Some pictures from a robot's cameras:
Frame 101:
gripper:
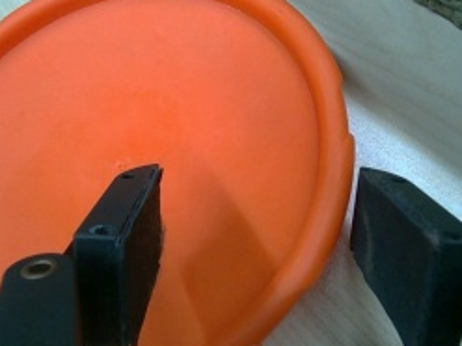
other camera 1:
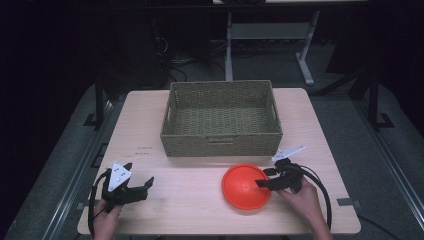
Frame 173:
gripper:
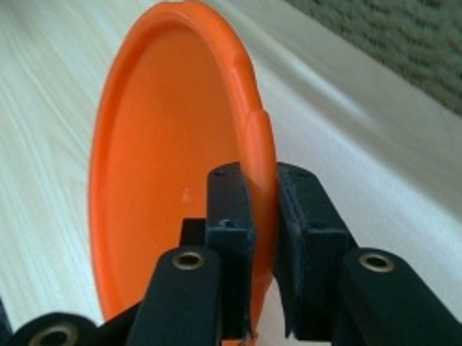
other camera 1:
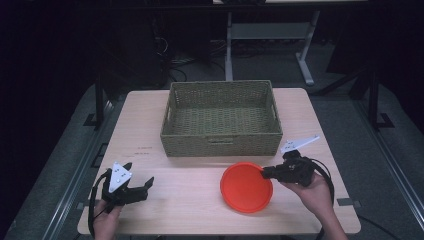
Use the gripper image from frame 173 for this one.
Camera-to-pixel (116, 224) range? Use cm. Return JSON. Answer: {"result_cm": 21.4}
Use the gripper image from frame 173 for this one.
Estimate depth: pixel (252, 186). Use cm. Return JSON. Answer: {"result_cm": 9.2}
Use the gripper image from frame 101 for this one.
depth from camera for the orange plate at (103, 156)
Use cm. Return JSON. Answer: {"result_cm": 13.1}
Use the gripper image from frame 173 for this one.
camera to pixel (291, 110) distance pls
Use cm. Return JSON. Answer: {"result_cm": 23.1}
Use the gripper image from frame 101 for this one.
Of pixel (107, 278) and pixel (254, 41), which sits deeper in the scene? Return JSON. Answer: {"result": "pixel (254, 41)"}
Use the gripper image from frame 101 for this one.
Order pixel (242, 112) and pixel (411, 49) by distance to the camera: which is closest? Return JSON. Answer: {"result": "pixel (242, 112)"}
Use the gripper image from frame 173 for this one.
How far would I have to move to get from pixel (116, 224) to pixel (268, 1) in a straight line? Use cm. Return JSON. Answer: {"result_cm": 17.9}
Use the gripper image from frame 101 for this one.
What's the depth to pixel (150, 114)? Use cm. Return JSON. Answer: {"result_cm": 13.3}
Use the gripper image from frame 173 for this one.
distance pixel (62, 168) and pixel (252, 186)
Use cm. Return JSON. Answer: {"result_cm": 20.1}
